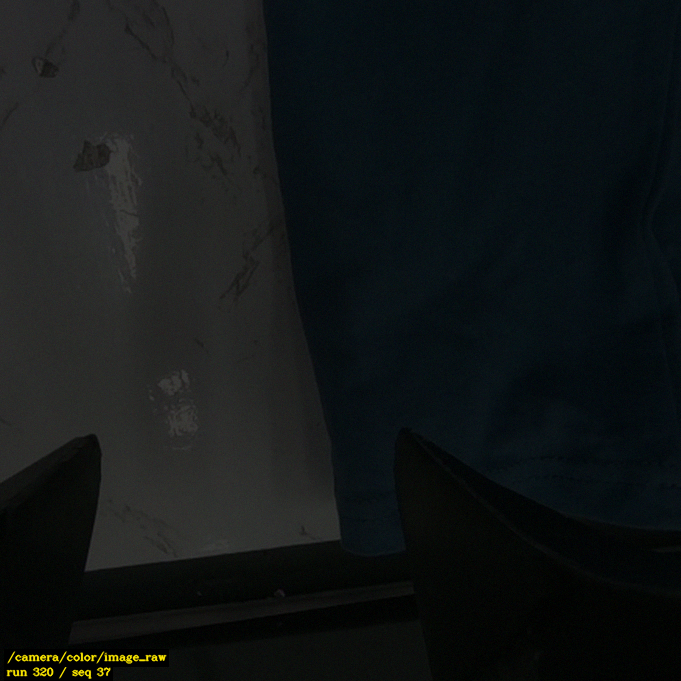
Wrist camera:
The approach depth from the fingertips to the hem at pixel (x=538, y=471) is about 0.7 in.
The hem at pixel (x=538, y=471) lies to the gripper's right.
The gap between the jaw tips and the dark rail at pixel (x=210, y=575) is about 3.8 in.
